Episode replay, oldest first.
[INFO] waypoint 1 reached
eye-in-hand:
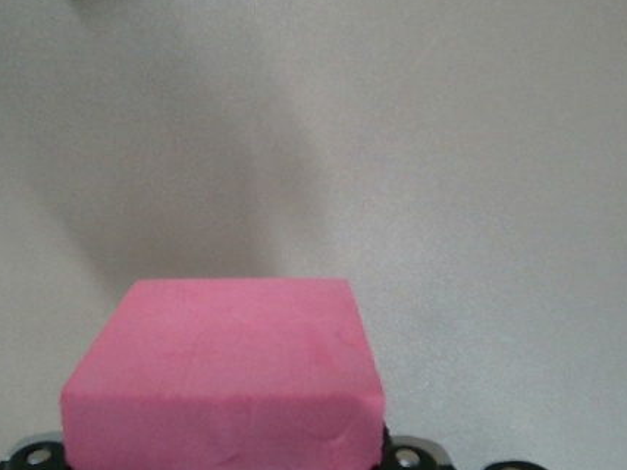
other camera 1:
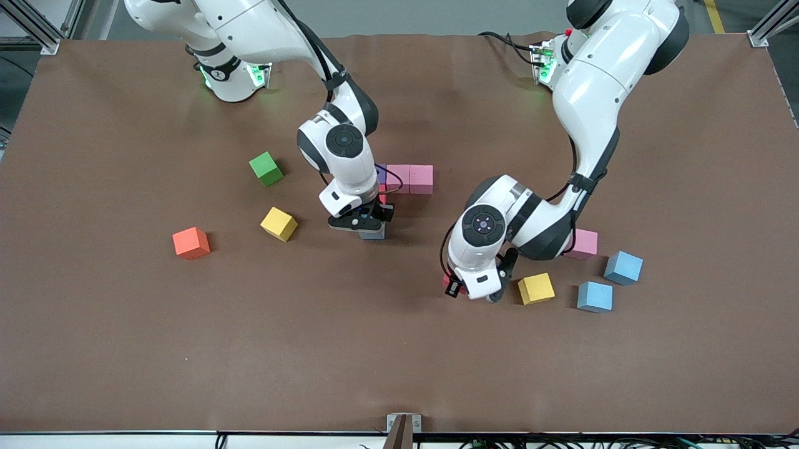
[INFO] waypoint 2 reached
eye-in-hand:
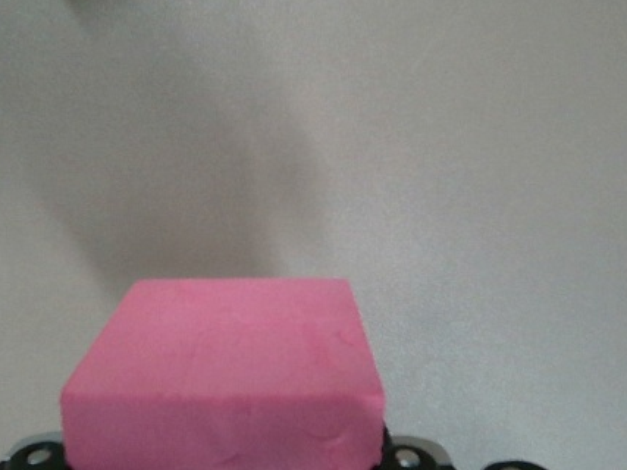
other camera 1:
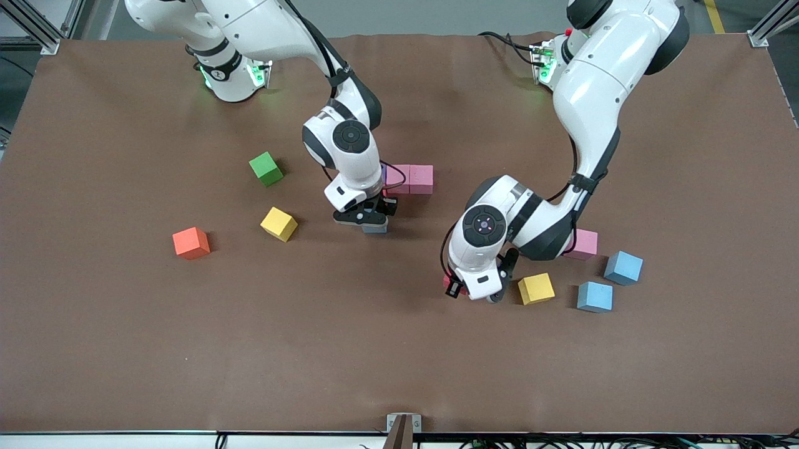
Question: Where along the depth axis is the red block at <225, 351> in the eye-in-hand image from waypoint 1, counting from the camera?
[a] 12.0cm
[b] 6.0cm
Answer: a

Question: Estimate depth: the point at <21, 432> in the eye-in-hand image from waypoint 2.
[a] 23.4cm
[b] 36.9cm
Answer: a

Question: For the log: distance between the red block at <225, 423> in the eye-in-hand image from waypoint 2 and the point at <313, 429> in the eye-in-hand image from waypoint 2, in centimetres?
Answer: 1.6cm

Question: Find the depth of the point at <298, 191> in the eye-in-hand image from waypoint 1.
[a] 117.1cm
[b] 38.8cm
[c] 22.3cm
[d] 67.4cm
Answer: c

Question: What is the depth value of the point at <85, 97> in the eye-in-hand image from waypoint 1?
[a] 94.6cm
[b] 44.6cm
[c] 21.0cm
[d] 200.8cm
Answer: c

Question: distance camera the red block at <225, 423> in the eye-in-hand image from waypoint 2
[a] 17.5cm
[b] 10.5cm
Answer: b

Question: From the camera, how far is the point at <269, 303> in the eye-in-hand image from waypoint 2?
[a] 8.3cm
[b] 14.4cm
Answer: b

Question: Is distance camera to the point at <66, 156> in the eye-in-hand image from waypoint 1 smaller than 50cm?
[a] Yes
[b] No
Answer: a

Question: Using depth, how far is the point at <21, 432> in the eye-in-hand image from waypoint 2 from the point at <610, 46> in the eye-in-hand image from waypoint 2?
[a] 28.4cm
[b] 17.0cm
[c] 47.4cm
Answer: a

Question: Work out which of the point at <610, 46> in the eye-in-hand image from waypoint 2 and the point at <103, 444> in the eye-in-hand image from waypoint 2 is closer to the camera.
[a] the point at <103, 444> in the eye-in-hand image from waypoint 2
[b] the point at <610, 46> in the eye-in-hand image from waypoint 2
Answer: a

